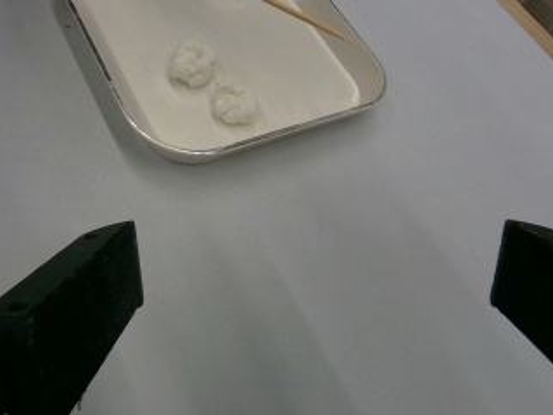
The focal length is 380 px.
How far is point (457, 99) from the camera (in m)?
0.264
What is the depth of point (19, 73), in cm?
16.7
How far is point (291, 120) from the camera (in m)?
0.201
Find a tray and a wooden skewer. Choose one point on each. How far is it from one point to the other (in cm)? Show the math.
Tray: pixel (313, 76), depth ≈ 22.3 cm
Wooden skewer: pixel (318, 23), depth ≈ 24.1 cm
Offset in the image plane ≈ 4.2 cm
Depth offset = 24.1 - 22.3 = 1.8 cm
Straight-line distance = √(offset in the image plane² + depth offset²) = √(4.2² + 1.8²) = 4.6 cm
